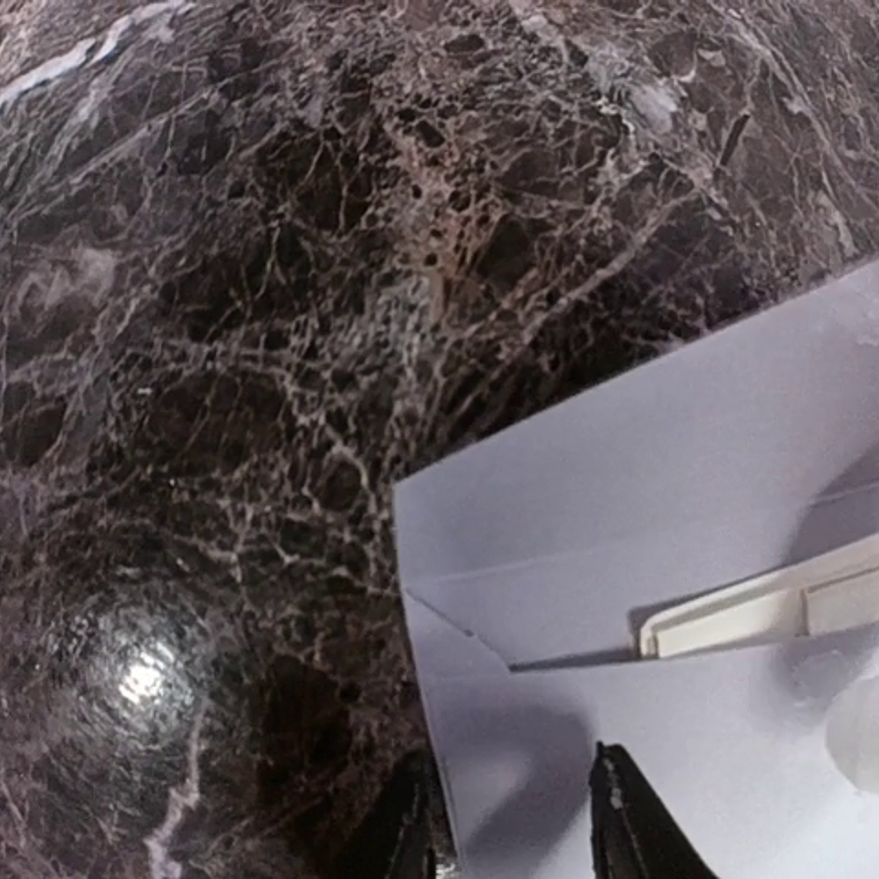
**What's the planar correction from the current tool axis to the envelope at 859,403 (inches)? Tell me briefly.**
You'd move 2.7 in to the right and 1.9 in up.

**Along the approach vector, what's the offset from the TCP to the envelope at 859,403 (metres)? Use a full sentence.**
The forward offset of the envelope at 859,403 from the gripper's fingertips along the tool axis is 0.044 m.

